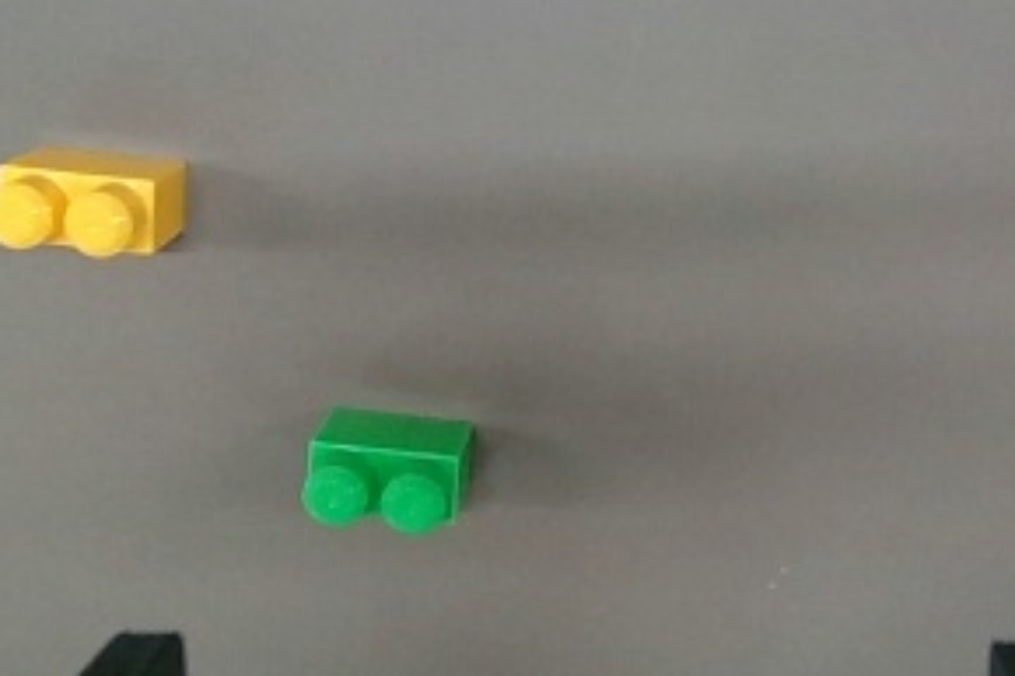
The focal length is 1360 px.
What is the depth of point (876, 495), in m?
0.61
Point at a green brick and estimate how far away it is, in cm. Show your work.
Position in the image: (393, 471)
Endpoints: (305, 463), (472, 481)
Span in the image = √((472 - 305)² + (481 - 463)²) = 168 px
Actual span ≈ 6.9 cm
Distance = focal length × actual span / span in the image = 1360 × 6.9 / 168 = 55.9 cm
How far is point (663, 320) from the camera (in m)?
0.59
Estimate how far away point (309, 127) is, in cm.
57.0
